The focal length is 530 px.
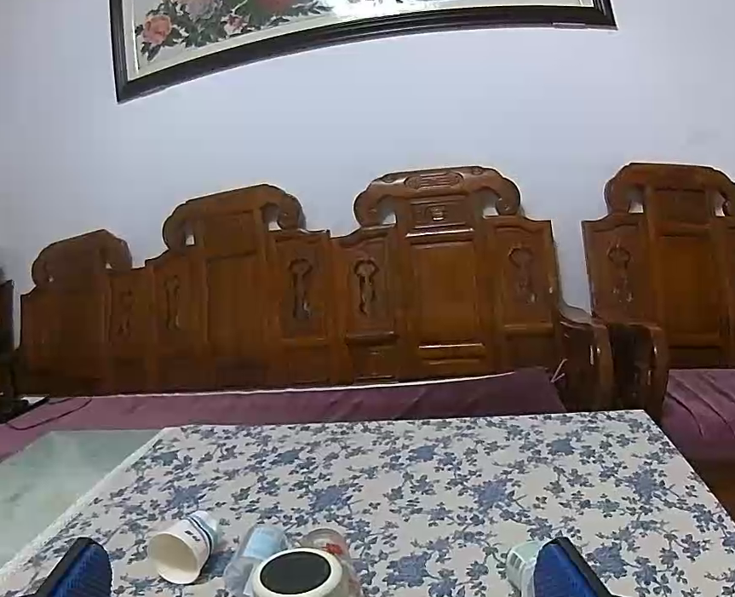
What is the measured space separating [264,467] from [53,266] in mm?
1649

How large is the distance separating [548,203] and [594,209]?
0.508 ft

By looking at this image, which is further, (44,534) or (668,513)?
(44,534)

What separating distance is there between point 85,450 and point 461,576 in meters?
0.86

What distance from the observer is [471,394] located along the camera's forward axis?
1386 millimetres

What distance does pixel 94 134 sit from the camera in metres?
1.87

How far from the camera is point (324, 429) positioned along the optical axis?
97.4 cm

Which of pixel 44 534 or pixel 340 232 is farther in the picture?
pixel 340 232

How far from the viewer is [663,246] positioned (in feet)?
4.90

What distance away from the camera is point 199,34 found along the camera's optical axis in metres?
1.73

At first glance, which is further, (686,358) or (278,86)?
(278,86)

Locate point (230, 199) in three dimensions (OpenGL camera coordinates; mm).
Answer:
(-468, 356, -1775)

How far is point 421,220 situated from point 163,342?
1001 mm

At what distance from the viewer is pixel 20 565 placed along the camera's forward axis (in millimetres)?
543

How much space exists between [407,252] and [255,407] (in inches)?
26.40

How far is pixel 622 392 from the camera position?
110.6cm

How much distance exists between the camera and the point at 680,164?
1480mm

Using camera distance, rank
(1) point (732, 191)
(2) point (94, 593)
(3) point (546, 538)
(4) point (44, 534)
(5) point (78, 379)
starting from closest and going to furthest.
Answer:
(2) point (94, 593) < (3) point (546, 538) < (4) point (44, 534) < (1) point (732, 191) < (5) point (78, 379)

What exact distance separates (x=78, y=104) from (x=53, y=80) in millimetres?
223

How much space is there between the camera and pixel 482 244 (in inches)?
63.57

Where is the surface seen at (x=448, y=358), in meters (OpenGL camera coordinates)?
(0.249, -0.181, -1.595)

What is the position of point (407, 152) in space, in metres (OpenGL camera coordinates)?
(0.134, 0.482, -1.673)

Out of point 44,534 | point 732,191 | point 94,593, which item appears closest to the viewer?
point 94,593
